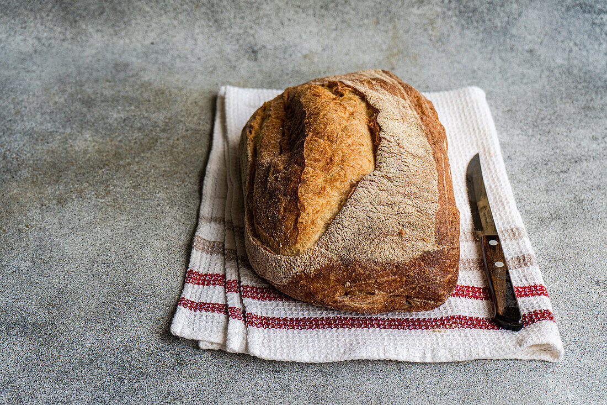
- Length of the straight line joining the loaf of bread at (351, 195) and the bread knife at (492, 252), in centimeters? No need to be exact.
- 17 cm.
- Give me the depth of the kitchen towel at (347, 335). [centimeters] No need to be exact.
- 62 cm.
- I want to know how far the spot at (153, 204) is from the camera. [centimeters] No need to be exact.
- 74 cm.
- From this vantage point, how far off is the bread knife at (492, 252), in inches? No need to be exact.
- 26 in.
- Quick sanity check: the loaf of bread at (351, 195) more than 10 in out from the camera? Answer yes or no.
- Yes.
